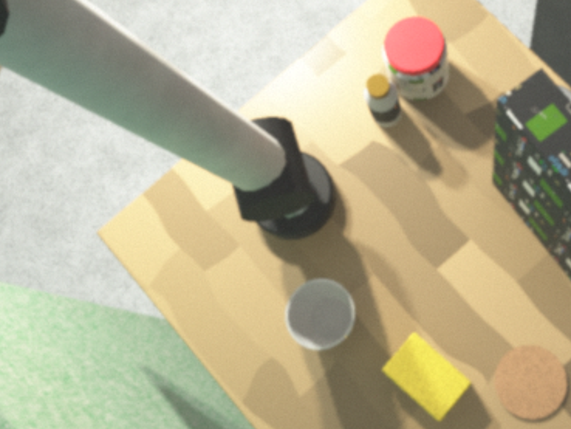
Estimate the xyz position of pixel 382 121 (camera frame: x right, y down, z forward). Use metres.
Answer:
(0.131, -0.125, 1.031)

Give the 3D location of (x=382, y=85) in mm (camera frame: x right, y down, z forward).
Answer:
(122, -162, 959)

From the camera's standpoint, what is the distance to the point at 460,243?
991 millimetres

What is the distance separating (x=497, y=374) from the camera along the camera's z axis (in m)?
0.940

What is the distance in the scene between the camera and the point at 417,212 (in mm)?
1014

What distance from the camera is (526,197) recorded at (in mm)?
863

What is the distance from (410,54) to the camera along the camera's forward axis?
3.156 feet

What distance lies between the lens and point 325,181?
1018mm

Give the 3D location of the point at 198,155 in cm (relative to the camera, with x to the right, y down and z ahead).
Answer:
(-7.8, -5.5, 74.6)

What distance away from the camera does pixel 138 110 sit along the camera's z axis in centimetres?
63.2

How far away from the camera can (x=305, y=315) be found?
99.8 centimetres

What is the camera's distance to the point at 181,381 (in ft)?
4.490
